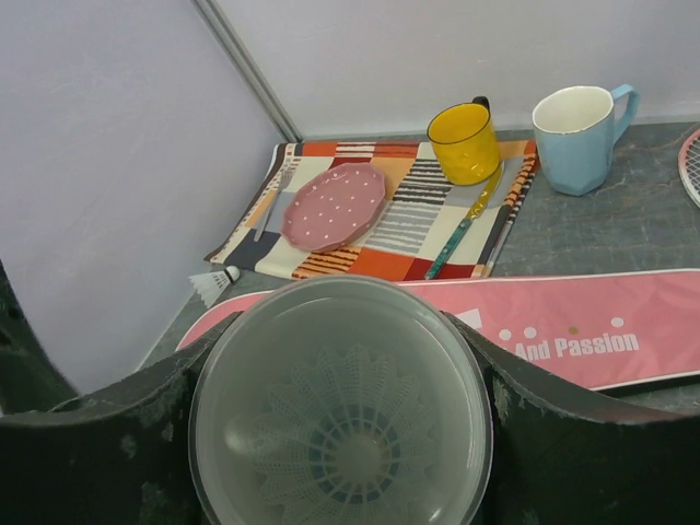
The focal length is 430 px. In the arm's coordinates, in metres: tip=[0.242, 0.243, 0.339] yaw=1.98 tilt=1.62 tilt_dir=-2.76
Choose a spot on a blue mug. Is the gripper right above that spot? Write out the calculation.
Blue mug: pixel (576, 130)
Where the gripper would land: (512, 522)
Gap right in the image ≈ 0.176 m
Gap up in the image ≈ 0.323 m
Image right, in the arm's axes = (cos(yaw), sin(yaw)) = (cos(1.98), sin(1.98)) = (-0.398, 0.917)
Image up, in the arm's axes = (-sin(yaw), cos(yaw)) = (-0.917, -0.398)
Move = gap right × image right + gap up × image up = 0.176 × (-0.398, 0.917) + 0.323 × (-0.917, -0.398) = (-0.366, 0.033) m
Goal = tip + move = (0.242, 0.243) + (-0.366, 0.033) = (-0.124, 0.276) m
Length of the move = √((-0.366)² + 0.033²) = 0.367 m
Lined up (within 0.02 m)? 0.367 ≥ 0.02, so no
